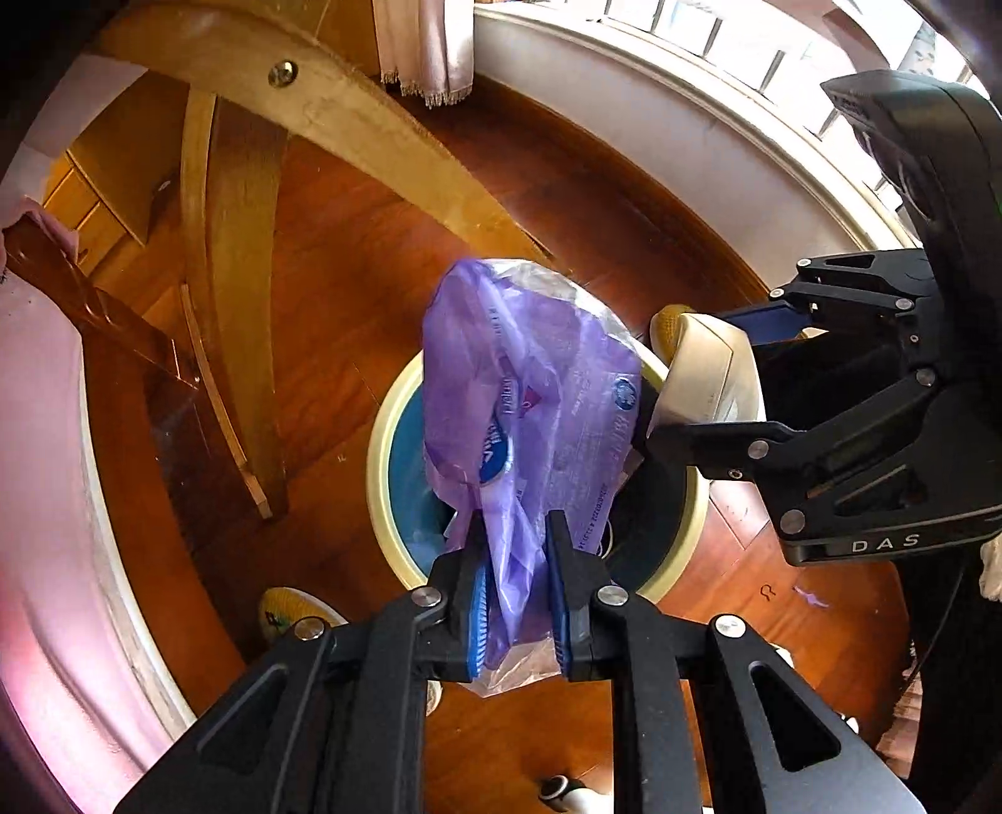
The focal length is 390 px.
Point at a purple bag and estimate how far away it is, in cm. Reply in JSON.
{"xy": [530, 388], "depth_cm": 10.6}
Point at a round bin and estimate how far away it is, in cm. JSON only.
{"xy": [405, 538], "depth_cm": 23.4}
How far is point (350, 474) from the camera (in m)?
0.481
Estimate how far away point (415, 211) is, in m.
0.616
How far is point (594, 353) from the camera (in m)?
0.124
